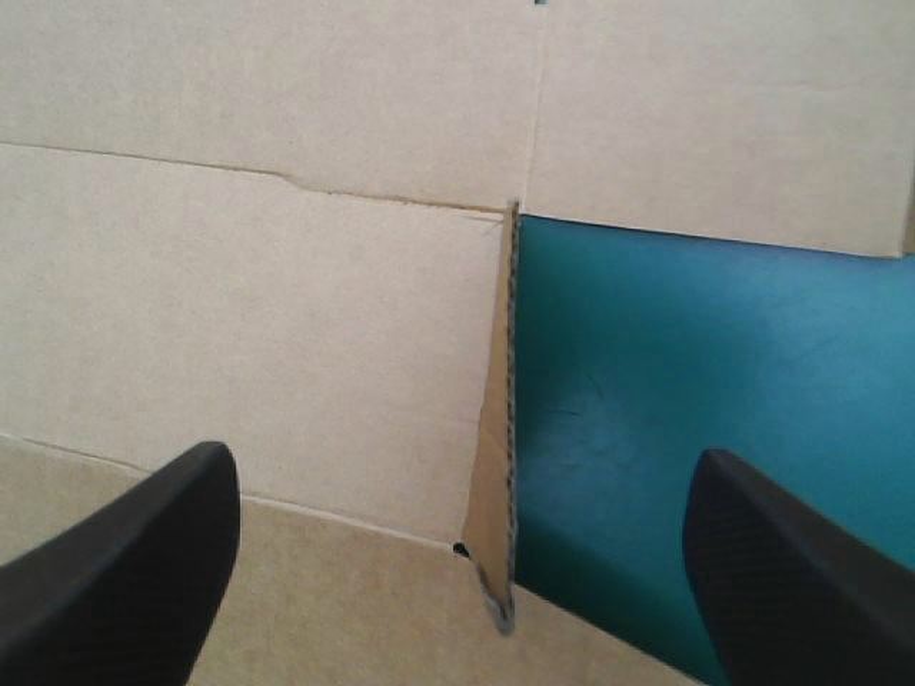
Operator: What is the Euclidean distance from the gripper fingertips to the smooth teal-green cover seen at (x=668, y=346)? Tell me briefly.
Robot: About 11.4 cm straight-line.
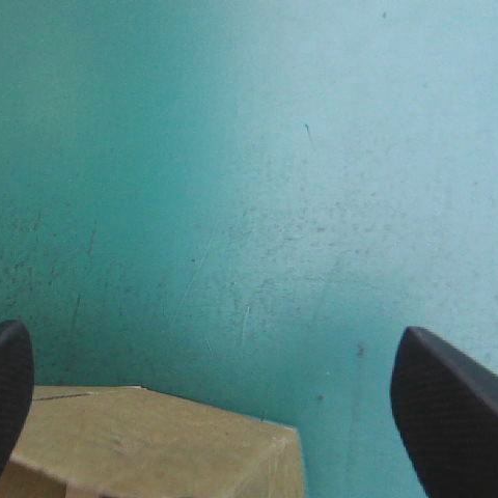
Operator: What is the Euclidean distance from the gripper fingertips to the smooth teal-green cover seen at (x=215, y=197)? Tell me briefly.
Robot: About 23.3 cm straight-line.
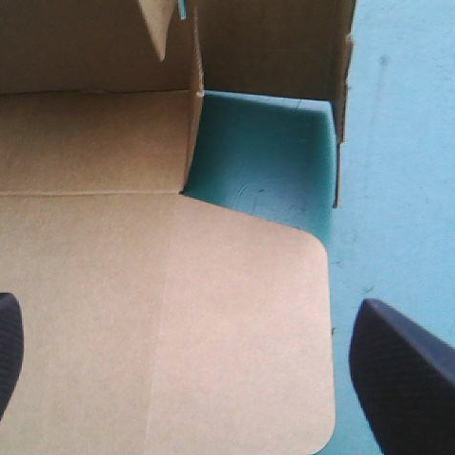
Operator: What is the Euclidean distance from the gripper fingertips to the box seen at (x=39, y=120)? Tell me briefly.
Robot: About 29.9 cm straight-line.
